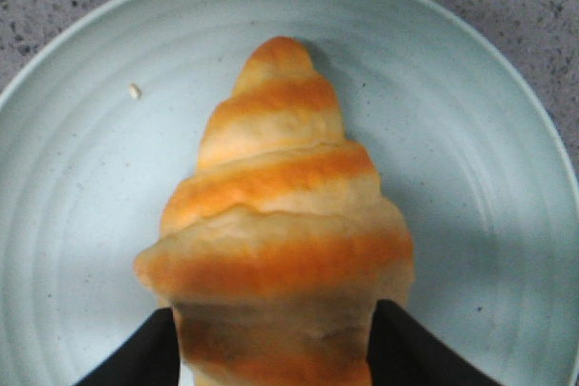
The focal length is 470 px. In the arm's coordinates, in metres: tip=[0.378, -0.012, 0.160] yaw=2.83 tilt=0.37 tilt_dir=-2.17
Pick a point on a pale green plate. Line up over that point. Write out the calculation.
Pale green plate: at (77, 164)
Spot straight below the gripper: (278, 333)
Error right in the image ≈ -0.060 m
Error up in the image ≈ 0.049 m
Image right, in the arm's axes = (cos(yaw), sin(yaw)) = (cos(2.83), sin(2.83)) = (-0.952, 0.307)
Image up, in the arm's axes = (-sin(yaw), cos(yaw)) = (-0.307, -0.952)
Move = error right × image right + error up × image up = -0.060 × (-0.952, 0.307) + 0.049 × (-0.307, -0.952) = (0.042, -0.065) m
New position = tip + move = (0.378, -0.012) + (0.042, -0.065) = (0.420, -0.077) m
Distance to move = √(0.042² + (-0.065)²) = 0.077 m
Lined up already (within 0.02 m)? 0.077 ≥ 0.02, so no
